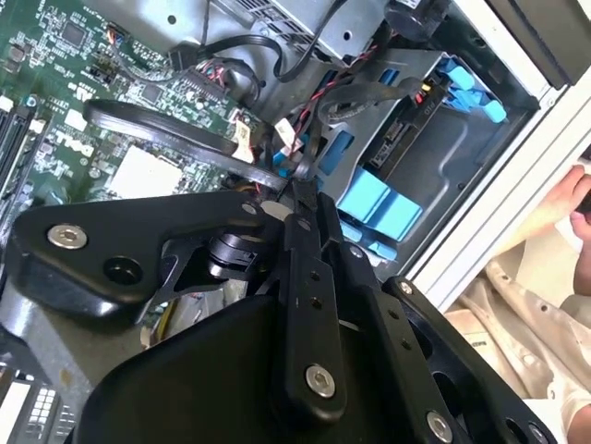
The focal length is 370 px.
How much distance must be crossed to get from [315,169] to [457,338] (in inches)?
6.42

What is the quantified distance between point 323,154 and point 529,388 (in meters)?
0.58

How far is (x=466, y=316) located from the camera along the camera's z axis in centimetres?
69.7

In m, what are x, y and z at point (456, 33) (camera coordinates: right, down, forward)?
(0.086, -0.099, 0.192)

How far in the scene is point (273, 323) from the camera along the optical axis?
8.2 cm

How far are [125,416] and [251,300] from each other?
39 mm

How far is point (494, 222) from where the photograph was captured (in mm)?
479

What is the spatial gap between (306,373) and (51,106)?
11.23 inches

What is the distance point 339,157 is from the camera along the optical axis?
228mm

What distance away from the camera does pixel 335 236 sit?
12.8 centimetres

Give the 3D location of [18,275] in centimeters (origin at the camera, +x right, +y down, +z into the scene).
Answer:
(-4.9, 0.9, 6.3)

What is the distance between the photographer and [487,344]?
0.64 metres

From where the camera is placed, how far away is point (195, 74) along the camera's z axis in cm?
27.5

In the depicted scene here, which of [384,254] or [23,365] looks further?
[384,254]

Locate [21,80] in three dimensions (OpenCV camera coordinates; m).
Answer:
(-0.187, -0.096, 0.248)

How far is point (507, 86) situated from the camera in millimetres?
200

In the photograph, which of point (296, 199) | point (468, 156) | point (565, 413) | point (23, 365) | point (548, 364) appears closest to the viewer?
point (23, 365)

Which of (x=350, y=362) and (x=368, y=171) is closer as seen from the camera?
(x=350, y=362)

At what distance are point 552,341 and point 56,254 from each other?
793 millimetres

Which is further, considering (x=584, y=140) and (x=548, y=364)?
(x=548, y=364)

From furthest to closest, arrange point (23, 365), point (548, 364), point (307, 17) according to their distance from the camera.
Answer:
1. point (548, 364)
2. point (307, 17)
3. point (23, 365)

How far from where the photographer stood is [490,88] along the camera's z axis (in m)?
0.21

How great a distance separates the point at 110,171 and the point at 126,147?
24 millimetres
